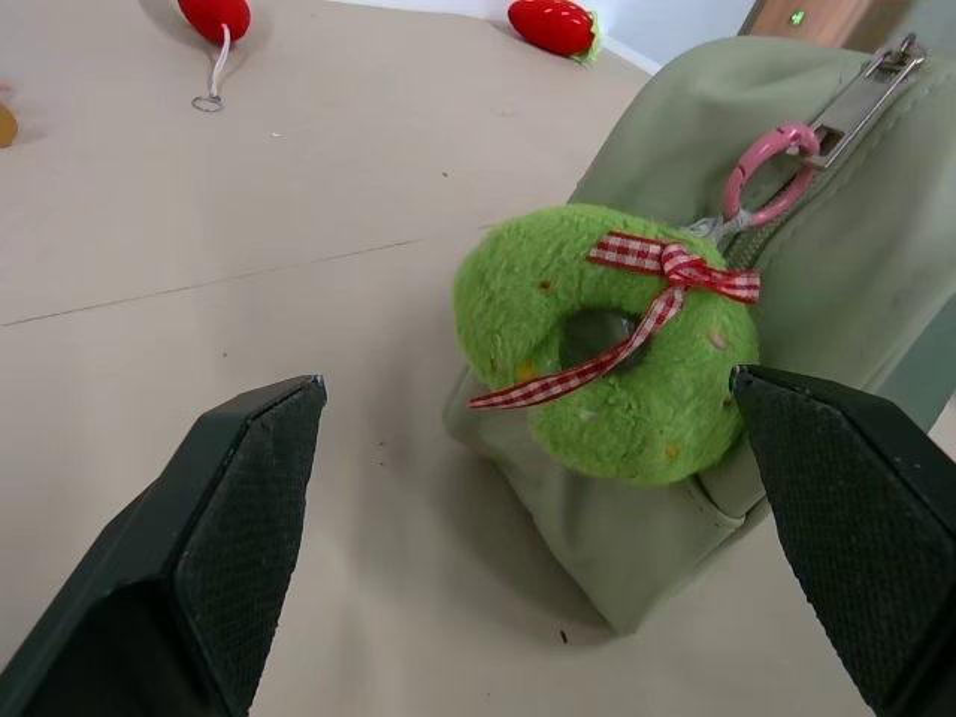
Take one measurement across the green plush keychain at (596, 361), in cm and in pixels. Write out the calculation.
Real size: about 6.0 cm
Edges: (573, 468), (629, 215)
Size in the image = sqrt((629 - 573)^2 + (468 - 215)^2) = 259 px
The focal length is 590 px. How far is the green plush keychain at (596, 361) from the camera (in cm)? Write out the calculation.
Depth = focal length * real size / size in the image = 590 * 6.0 / 259 = 13.7 cm
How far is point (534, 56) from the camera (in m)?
0.671
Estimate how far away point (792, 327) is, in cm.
13.0
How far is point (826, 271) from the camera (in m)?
0.127
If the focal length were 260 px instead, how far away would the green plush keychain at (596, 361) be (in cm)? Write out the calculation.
Depth = focal length * real size / size in the image = 260 * 6.0 / 259 = 6.0 cm
